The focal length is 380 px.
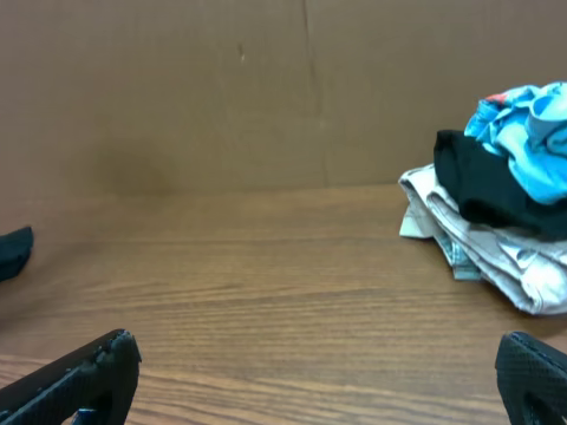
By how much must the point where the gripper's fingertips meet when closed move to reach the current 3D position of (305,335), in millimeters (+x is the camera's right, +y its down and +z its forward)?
(13, 82, 268)

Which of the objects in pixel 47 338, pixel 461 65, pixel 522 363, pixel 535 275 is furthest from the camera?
pixel 461 65

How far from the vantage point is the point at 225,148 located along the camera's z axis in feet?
2.123

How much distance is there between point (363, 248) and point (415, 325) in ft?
0.450

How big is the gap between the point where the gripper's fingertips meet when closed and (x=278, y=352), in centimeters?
27.4

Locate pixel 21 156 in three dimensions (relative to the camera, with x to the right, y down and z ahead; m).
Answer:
(-0.494, -0.107, 0.767)

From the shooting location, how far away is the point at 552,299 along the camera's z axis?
290 millimetres

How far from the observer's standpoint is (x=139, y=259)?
0.544 meters

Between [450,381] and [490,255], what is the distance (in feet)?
0.391

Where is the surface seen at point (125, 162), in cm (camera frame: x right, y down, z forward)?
(-28.1, -9.1, 71.4)

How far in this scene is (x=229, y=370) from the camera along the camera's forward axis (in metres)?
0.346

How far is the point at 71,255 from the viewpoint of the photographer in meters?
0.590

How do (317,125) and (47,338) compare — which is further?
(317,125)

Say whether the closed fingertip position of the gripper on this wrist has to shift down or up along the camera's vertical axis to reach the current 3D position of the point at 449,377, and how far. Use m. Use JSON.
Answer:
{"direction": "down", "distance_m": 0.097}

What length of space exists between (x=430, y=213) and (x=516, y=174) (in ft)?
0.335

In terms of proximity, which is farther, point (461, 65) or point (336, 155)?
point (336, 155)

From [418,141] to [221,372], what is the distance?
1.374 ft

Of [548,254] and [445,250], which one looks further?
[445,250]

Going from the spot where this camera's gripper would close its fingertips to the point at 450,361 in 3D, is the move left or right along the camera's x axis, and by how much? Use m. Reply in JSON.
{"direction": "right", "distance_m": 0.130}

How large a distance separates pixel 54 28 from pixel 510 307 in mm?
715

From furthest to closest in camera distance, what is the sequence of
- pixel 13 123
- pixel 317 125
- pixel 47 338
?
pixel 13 123 → pixel 317 125 → pixel 47 338

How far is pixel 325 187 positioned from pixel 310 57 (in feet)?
0.683

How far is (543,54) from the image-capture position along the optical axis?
45.9 centimetres

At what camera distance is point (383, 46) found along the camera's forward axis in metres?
0.501

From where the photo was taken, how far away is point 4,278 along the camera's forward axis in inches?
21.94

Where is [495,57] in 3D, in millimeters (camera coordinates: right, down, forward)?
(278, -203, 475)

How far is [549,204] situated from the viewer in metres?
0.302
